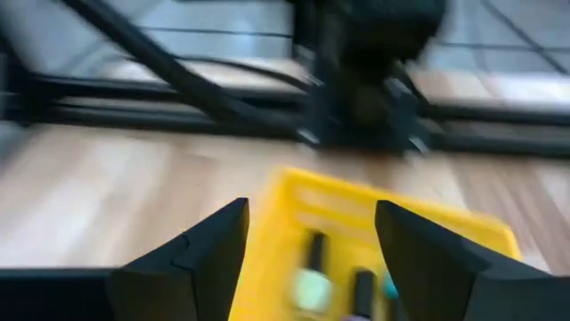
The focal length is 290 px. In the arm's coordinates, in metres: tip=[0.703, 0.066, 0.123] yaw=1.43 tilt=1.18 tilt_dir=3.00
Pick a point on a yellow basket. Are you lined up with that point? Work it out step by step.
Yellow basket: pixel (312, 201)
Spot straight below the gripper: (302, 314)
Gap right in the image ~ 0.009 m
Gap up in the image ~ 0.070 m
Image right, in the arm's axes = (cos(yaw), sin(yaw)) = (cos(1.43), sin(1.43)) = (0.140, 0.990)
Image up, in the arm's axes = (-sin(yaw), cos(yaw)) = (-0.990, 0.140)
Move = gap right * image right + gap up * image up = 0.009 * (0.140, 0.990) + 0.070 * (-0.990, 0.140) = (-0.068, 0.019) m
Goal = tip + move = (0.703, 0.066) + (-0.068, 0.019) = (0.635, 0.085) m
Length of the move = sqrt((-0.068)**2 + 0.019**2) = 0.071 m
Lined up (within 0.02 m)? 0.071 >= 0.02, so no
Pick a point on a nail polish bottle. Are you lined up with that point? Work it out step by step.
Nail polish bottle: pixel (365, 276)
Spot straight below the gripper: (302, 314)
Gap right in the image ~ 0.044 m
Gap up in the image ~ 0.024 m
Image right, in the arm's axes = (cos(yaw), sin(yaw)) = (cos(1.43), sin(1.43)) = (0.140, 0.990)
Image up, in the arm's axes = (-sin(yaw), cos(yaw)) = (-0.990, 0.140)
Move = gap right * image right + gap up * image up = 0.044 * (0.140, 0.990) + 0.024 * (-0.990, 0.140) = (-0.018, 0.047) m
Goal = tip + move = (0.703, 0.066) + (-0.018, 0.047) = (0.685, 0.113) m
Length of the move = sqrt((-0.018)**2 + 0.047**2) = 0.050 m
Lined up (within 0.02 m)? 0.050 >= 0.02, so no
